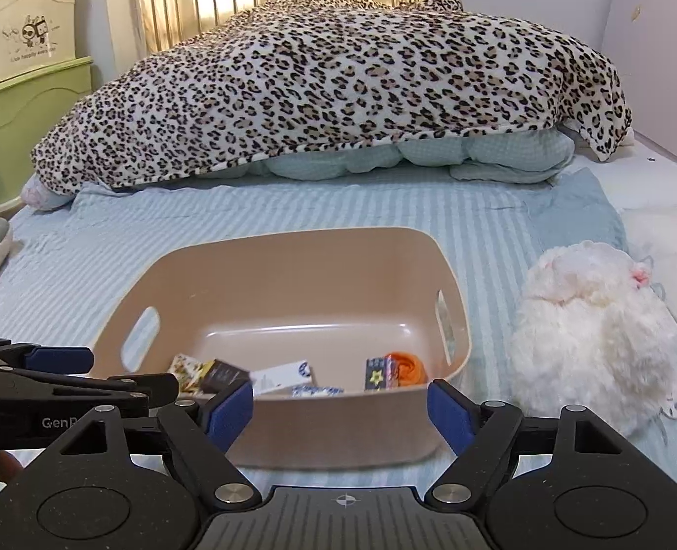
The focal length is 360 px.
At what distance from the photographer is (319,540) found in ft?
0.146

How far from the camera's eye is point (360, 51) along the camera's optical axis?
613mm

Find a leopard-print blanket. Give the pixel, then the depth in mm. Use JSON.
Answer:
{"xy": [348, 88], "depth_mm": 636}

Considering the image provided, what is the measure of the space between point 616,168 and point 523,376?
0.630 metres

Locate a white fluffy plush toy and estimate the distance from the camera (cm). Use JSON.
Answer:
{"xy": [594, 330], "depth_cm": 25.4}

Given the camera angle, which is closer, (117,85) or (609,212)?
(609,212)

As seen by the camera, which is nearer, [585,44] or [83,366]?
[83,366]

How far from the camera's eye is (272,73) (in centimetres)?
65.3

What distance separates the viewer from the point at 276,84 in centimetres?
65.8

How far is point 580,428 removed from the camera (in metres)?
0.073

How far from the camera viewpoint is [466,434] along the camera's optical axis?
3.81 inches

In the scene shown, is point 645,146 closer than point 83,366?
No

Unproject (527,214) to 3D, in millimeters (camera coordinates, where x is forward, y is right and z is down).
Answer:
(598, 339, -113)

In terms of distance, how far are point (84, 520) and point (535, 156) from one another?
2.646 feet

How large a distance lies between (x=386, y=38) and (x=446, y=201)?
0.345 metres

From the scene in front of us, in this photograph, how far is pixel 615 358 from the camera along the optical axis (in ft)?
0.719

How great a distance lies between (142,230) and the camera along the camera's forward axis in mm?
671

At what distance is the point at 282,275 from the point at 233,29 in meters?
1.364

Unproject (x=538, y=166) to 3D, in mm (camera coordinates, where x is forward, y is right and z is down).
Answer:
(671, 416, -234)
